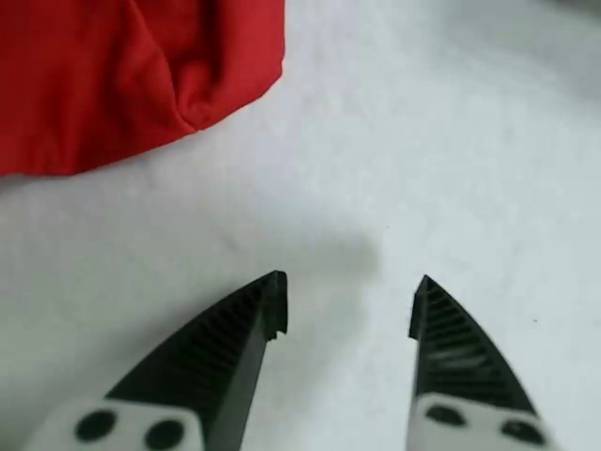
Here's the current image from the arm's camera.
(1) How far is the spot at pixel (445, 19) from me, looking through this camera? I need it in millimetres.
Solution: approx. 149mm
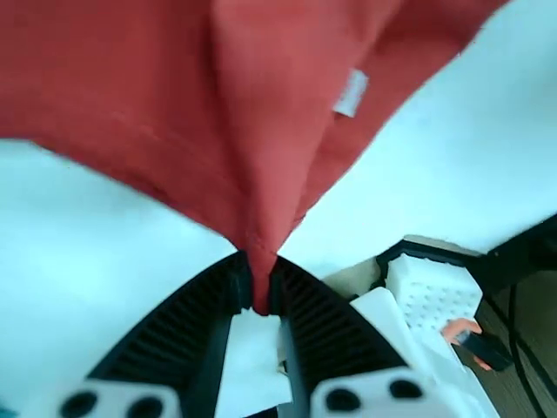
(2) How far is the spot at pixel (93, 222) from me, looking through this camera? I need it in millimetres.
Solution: approx. 165mm
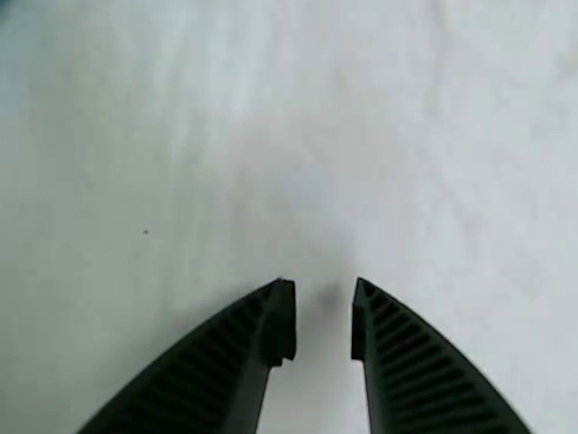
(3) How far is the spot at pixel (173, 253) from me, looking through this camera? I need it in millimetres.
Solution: approx. 136mm
